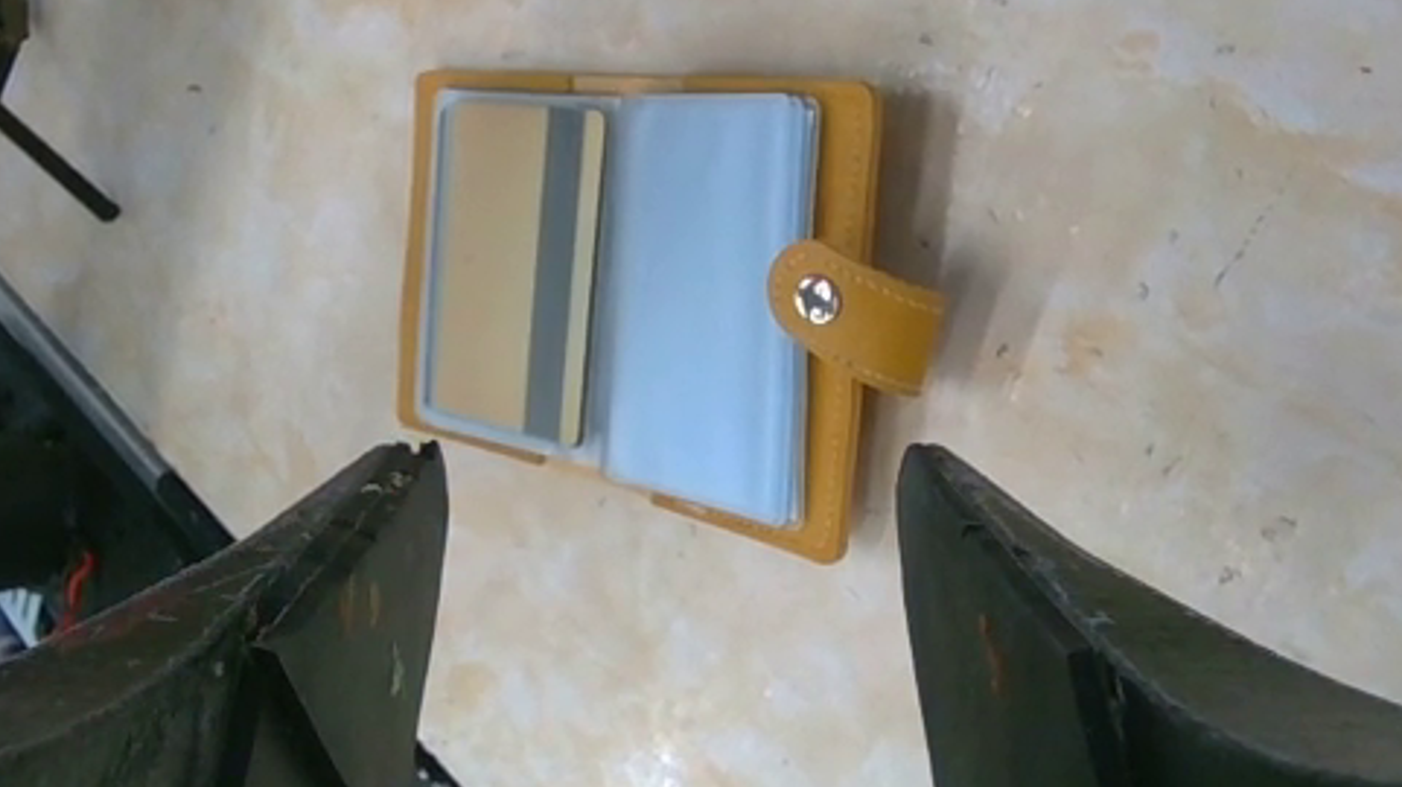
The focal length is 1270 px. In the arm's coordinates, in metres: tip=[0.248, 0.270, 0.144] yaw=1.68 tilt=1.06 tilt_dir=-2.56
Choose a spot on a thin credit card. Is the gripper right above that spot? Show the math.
Thin credit card: pixel (517, 147)
Spot straight below the gripper: (1076, 411)
Gap right in the picture ≈ -0.145 m
Gap up in the picture ≈ 0.062 m
Picture right, in the arm's axes = (cos(yaw), sin(yaw)) = (cos(1.68), sin(1.68)) = (-0.109, 0.994)
Picture up, in the arm's axes = (-sin(yaw), cos(yaw)) = (-0.994, -0.109)
Move = gap right · picture right + gap up · picture up = -0.145 · (-0.109, 0.994) + 0.062 · (-0.994, -0.109) = (-0.046, -0.151) m
Target = tip + move = (0.248, 0.270) + (-0.046, -0.151) = (0.202, 0.119) m
Length of the move = √((-0.046)² + (-0.151)²) = 0.158 m
Lined up (within 0.02 m)? 0.158 ≥ 0.02, so no
